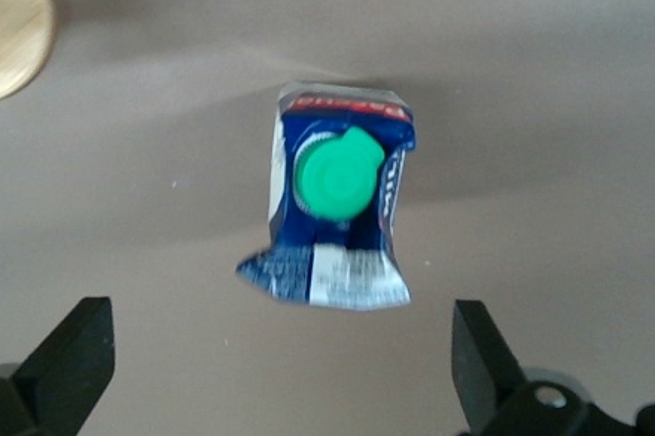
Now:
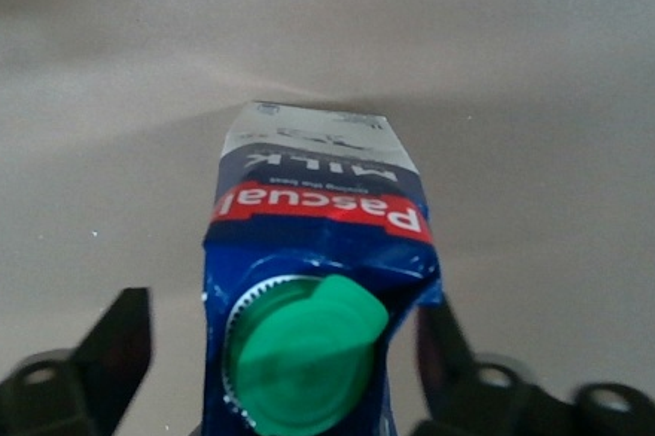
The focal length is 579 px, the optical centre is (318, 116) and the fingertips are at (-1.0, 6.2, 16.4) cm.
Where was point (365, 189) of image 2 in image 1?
[373, 102]
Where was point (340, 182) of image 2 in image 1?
[357, 99]
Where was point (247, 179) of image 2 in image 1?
[302, 95]
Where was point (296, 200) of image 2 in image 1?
[331, 101]
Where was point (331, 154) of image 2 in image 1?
[352, 98]
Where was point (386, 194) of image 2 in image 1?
[385, 104]
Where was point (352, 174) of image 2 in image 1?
[365, 98]
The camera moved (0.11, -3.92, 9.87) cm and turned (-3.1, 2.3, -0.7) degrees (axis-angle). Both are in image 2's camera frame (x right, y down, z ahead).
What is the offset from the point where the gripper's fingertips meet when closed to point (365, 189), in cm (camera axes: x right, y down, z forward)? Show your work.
Match in image 1: (373, 102)
Lens distortion: small
With the camera's turn undone = (373, 102) rotated by (3.1, -2.3, 0.7) degrees = (350, 71)
Shift in y = 71 − 189 = -118 px
Pixels from centre = 71 − 116 = -45 px
Depth = (focal length × move down − pixels from centre × move ahead) ÷ shift = (579 × (-3.92) − (-45) × 9.87) ÷ (-118) = (-2269.68 − (-444.15)) ÷ (-118) = -1825.53 ÷ (-118) = 15.5 cm
Right of the camera = (x − centre x) × depth ÷ focal length = (365 − 318) × 15.5 ÷ 579 = 1.3 cm
Down from the camera = (y − centre y) × depth ÷ focal length = (189 − 116) × 15.5 ÷ 579 = 2.0 cm
Offset = (right, down, depth) − fingertips = (1.3, 2.0, 15.5) − (-1.0, 6.2, 16.4) = (2.3, -4.2, -0.9) cm
Would closing now pinch that exact spot? no
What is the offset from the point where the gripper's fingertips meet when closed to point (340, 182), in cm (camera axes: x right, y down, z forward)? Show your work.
Match in image 1: (357, 99)
Lens distortion: small
With the camera's turn undone = (357, 99) rotated by (3.1, -2.3, 0.7) degrees = (334, 68)
Shift in y = 68 − 182 = -114 px
Pixels from centre = 68 − 116 = -48 px
Depth = (focal length × move down − pixels from centre × move ahead) ÷ shift = (579 × (-3.92) − (-48) × 9.87) ÷ (-114) = (-2269.68 − (-473.76)) ÷ (-114) = -1795.92 ÷ (-114) = 15.8 cm
Right of the camera = (x − centre x) × depth ÷ focal length = (340 − 318) × 15.8 ÷ 579 = 0.6 cm
Down from the camera = (y − centre y) × depth ÷ focal length = (182 − 116) × 15.8 ÷ 579 = 1.8 cm
Offset = (right, down, depth) − fingertips = (0.6, 1.8, 15.8) − (-1.0, 6.2, 16.4) = (1.6, -4.4, -0.6) cm
Would closing now pinch that exact spot? no
